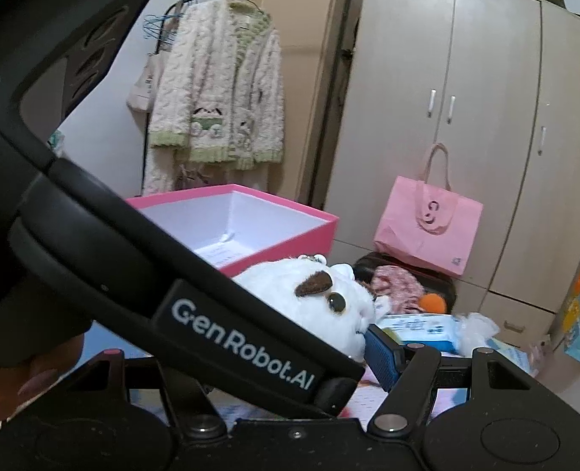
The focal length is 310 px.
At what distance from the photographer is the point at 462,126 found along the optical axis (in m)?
0.937

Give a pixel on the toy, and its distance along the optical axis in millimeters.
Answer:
[297, 284], 138 millimeters

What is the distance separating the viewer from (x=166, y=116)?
908mm

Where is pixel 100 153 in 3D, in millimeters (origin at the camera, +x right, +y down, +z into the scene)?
(-924, -421, 1316)

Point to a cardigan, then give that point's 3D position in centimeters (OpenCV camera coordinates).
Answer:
[217, 106], at (-25.1, -44.9, 101.5)

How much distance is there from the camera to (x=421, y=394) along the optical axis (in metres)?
0.063

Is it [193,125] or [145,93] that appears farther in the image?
[145,93]

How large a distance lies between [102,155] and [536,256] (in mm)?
1931

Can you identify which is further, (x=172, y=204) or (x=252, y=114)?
(x=252, y=114)

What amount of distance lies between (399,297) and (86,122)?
1493mm

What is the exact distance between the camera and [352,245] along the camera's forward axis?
3.953ft

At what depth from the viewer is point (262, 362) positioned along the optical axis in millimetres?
57

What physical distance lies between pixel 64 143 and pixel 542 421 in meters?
1.609

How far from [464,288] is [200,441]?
1.210 metres

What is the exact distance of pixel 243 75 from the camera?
1.079 m

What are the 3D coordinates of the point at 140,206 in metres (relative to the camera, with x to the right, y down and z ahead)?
(-0.199, -0.041, 0.387)

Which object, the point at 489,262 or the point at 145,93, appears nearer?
the point at 489,262

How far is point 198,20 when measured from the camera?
86.4 centimetres

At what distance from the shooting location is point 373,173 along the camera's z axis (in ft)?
3.656
